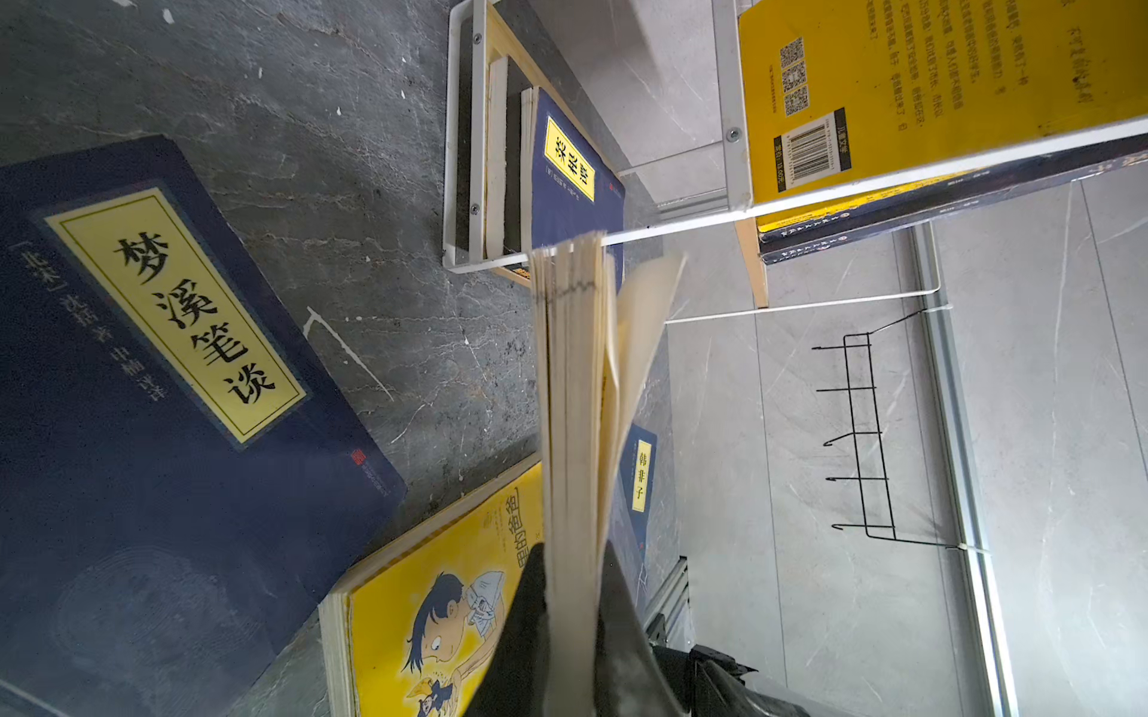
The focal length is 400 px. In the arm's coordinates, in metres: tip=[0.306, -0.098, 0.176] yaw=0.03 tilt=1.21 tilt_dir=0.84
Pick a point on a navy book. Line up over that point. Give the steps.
Navy book: at (201, 486)
Spot straight below the gripper: (238, 529)
Error right in the image ~ -0.016 m
Error up in the image ~ 0.015 m
Image right, in the arm's axes = (cos(yaw), sin(yaw)) = (cos(0.03), sin(0.03)) = (1.000, 0.030)
Image up, in the arm's axes = (-sin(yaw), cos(yaw)) = (-0.030, 1.000)
Move = error right * image right + error up * image up = -0.016 * (1.000, 0.030) + 0.015 * (-0.030, 1.000) = (-0.016, 0.015) m
New position = tip + move = (0.306, -0.098) + (-0.016, 0.015) = (0.290, -0.083) m
Length of the move = sqrt((-0.016)**2 + 0.015**2) = 0.022 m
Already lined up (within 0.02 m)? 0.022 >= 0.02, so no
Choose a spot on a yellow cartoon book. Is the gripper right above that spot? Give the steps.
Yellow cartoon book: at (412, 613)
Spot straight below the gripper: (238, 529)
Error right in the image ~ 0.091 m
Error up in the image ~ -0.053 m
Image right, in the arm's axes = (cos(yaw), sin(yaw)) = (cos(0.03), sin(0.03)) = (1.000, 0.030)
Image up, in the arm's axes = (-sin(yaw), cos(yaw)) = (-0.030, 1.000)
Move = error right * image right + error up * image up = 0.091 * (1.000, 0.030) + (-0.053) * (-0.030, 1.000) = (0.093, -0.050) m
New position = tip + move = (0.306, -0.098) + (0.093, -0.050) = (0.399, -0.148) m
Length of the move = sqrt(0.093**2 + (-0.050)**2) = 0.106 m
Lined up (within 0.02 m)? 0.106 >= 0.02, so no
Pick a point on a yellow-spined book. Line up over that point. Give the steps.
Yellow-spined book: at (887, 85)
Spot straight below the gripper: (238, 529)
Error right in the image ~ 0.141 m
Error up in the image ~ 0.205 m
Image right, in the arm's axes = (cos(yaw), sin(yaw)) = (cos(0.03), sin(0.03)) = (1.000, 0.030)
Image up, in the arm's axes = (-sin(yaw), cos(yaw)) = (-0.030, 1.000)
Move = error right * image right + error up * image up = 0.141 * (1.000, 0.030) + 0.205 * (-0.030, 1.000) = (0.135, 0.209) m
New position = tip + move = (0.306, -0.098) + (0.135, 0.209) = (0.441, 0.111) m
Length of the move = sqrt(0.135**2 + 0.209**2) = 0.249 m
Already lined up (within 0.02 m)? 0.249 >= 0.02, so no
